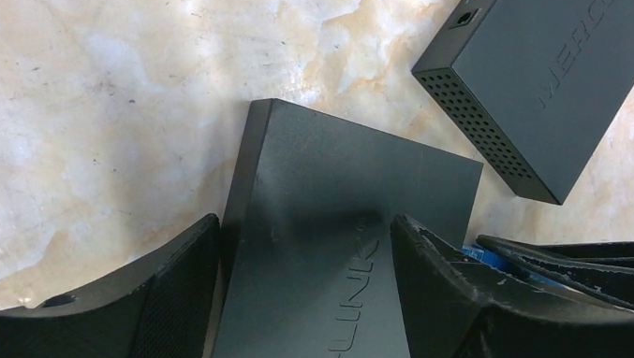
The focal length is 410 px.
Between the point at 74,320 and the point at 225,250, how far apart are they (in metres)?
0.088

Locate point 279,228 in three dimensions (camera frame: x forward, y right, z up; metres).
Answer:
(0.138, -0.013, -0.017)

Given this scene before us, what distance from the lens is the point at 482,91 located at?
16.9 centimetres

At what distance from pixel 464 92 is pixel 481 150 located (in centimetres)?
4.6

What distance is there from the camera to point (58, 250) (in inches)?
5.17

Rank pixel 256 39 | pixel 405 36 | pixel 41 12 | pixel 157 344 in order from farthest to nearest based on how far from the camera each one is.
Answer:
pixel 405 36 → pixel 256 39 → pixel 41 12 → pixel 157 344

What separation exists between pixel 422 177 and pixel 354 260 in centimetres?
4.3

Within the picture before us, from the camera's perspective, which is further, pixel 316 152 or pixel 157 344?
pixel 316 152

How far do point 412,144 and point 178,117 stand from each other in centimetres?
8.8

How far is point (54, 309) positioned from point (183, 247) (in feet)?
0.148

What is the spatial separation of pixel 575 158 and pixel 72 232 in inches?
8.71

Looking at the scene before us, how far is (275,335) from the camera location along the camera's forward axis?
0.144 metres

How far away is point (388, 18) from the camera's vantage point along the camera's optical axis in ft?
0.568

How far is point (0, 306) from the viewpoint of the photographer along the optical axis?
0.414 feet

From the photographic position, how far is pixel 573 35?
189 mm

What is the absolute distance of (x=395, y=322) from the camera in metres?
0.166

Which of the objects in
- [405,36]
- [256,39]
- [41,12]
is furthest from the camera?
[405,36]

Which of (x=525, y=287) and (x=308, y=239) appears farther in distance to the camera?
(x=308, y=239)

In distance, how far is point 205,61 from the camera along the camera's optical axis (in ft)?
0.470

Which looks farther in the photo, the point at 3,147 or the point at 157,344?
the point at 3,147

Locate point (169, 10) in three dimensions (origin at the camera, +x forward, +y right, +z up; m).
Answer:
(0.136, -0.050, 0.058)

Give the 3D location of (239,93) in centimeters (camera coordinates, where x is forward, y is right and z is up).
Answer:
(15.0, -2.9, 3.2)

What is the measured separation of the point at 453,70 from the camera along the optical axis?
0.161 meters
